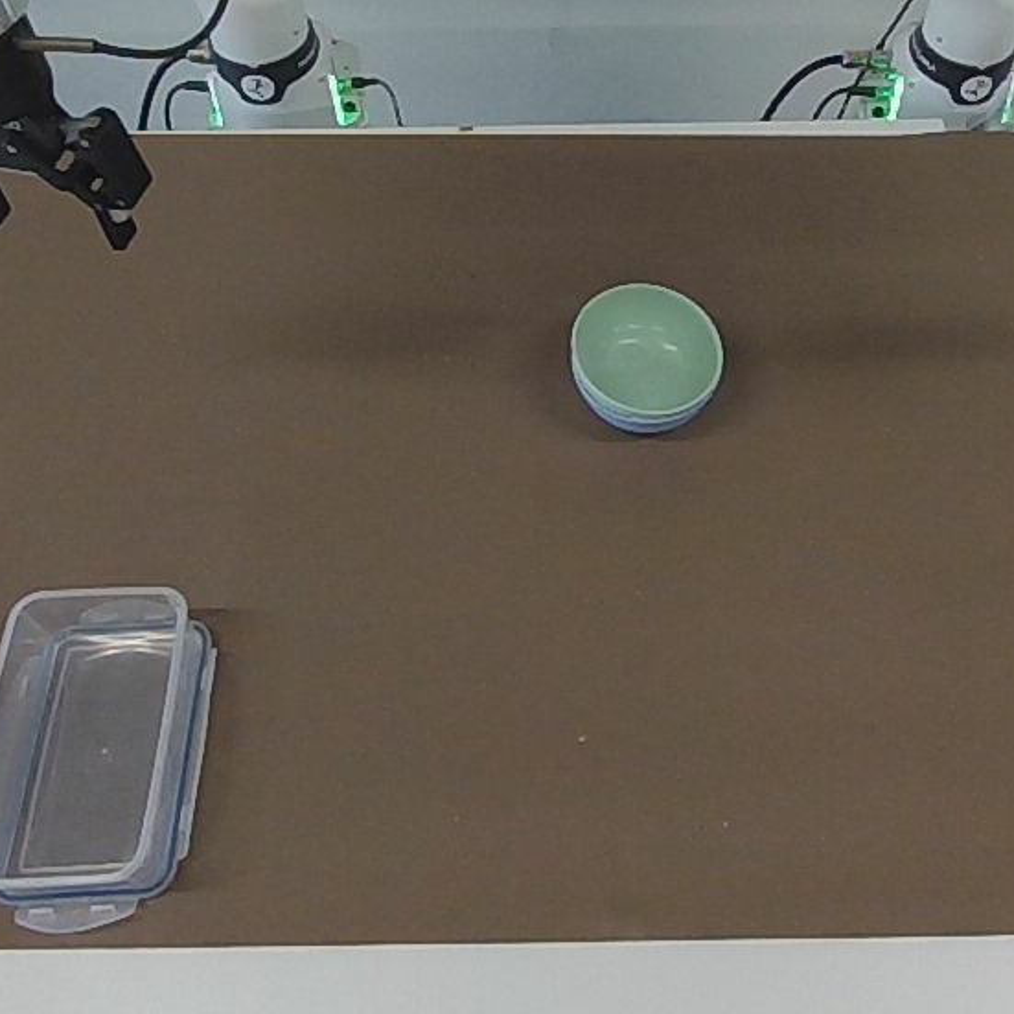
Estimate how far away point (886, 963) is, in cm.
77.8
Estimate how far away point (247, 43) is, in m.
1.239
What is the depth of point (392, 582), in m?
0.940
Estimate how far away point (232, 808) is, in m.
0.830
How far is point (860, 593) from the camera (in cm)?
94.1
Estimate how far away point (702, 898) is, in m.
0.801
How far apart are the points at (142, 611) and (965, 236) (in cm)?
85.2
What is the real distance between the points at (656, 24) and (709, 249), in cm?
88.6
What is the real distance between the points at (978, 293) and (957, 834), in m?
0.520
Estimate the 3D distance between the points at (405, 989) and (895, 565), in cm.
49.1
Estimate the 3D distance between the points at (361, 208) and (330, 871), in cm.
64.2
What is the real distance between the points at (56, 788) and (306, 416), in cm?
35.4
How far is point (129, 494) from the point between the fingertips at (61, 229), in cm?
31.5
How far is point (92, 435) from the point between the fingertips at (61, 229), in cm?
32.6
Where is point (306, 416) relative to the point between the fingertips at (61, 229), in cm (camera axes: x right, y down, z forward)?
8.3, 14.0, 28.5
